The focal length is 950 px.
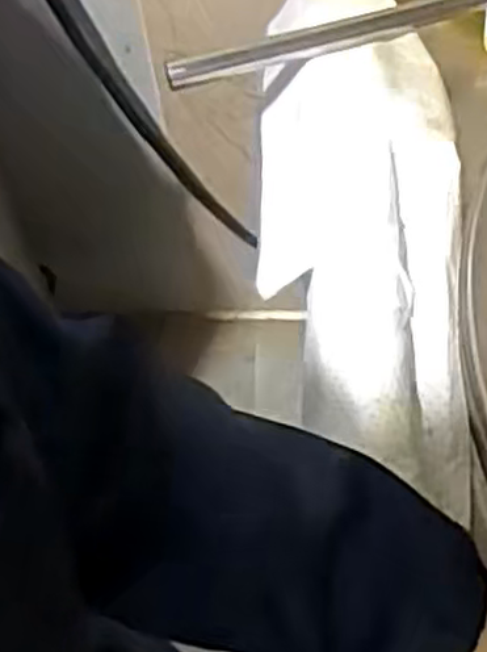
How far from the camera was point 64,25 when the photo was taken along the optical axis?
1.12 m

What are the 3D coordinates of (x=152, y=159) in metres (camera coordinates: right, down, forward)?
(-0.123, -0.228, 1.287)

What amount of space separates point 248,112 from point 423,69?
38.2cm

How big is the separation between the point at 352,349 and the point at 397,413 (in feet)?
0.20

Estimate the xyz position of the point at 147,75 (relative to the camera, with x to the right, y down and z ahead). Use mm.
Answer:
(-120, -313, 1166)

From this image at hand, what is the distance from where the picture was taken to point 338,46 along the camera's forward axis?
2.804 feet

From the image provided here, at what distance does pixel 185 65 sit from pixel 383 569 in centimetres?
54.9

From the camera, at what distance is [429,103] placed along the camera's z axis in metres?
0.82

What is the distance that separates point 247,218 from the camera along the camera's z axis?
4.510 feet

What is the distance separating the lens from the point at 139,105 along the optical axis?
47.72 inches

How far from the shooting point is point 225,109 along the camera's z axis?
3.920ft

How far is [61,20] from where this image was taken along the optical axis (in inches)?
43.98

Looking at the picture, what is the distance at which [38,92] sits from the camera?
4.059 feet

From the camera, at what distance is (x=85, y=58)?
1165 mm

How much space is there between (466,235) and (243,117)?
1.722 ft

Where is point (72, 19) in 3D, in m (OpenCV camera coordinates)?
(-0.203, -0.365, 1.108)
